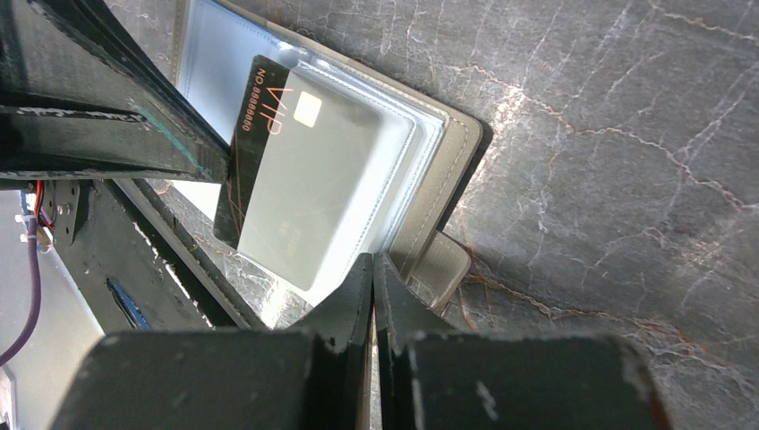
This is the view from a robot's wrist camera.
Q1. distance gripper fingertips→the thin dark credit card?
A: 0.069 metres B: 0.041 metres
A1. A: 0.069 metres

